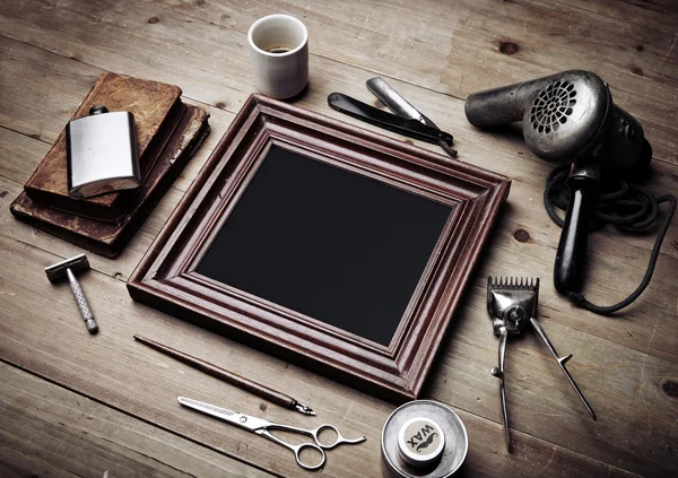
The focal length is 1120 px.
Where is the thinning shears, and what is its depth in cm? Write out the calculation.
Location: (272, 426)
Edges: (177, 399), (361, 442)
Size in pixels = sqrt((361 - 177)^2 + (442 - 399)^2) = 189 px
True size ≈ 17.7 cm
Depth = focal length * true size / size in pixels = 1120 * 17.7 / 189 = 104.9 cm
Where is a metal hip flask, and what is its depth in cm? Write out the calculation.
Location: (102, 153)
Edges: (94, 194), (105, 107)
Size in pixels = sqrt((105 - 94)^2 + (194 - 107)^2) = 88 px
True size ≈ 8.7 cm
Depth = focal length * true size / size in pixels = 1120 * 8.7 / 88 = 110.7 cm
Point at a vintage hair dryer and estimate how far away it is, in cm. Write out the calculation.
Location: (570, 138)
Edges: (545, 77), (581, 285)
Size in pixels = sqrt((581 - 545)^2 + (285 - 77)^2) = 211 px
True size ≈ 21.1 cm
Depth = focal length * true size / size in pixels = 1120 * 21.1 / 211 = 112.0 cm
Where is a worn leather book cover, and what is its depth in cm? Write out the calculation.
Location: (139, 198)
Edges: (60, 236), (207, 135)
Size in pixels = sqrt((207 - 60)^2 + (236 - 135)^2) = 178 px
True size ≈ 18.4 cm
Depth = focal length * true size / size in pixels = 1120 * 18.4 / 178 = 115.8 cm
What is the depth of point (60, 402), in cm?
107.3
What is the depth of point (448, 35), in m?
1.30
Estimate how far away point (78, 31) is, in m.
1.30
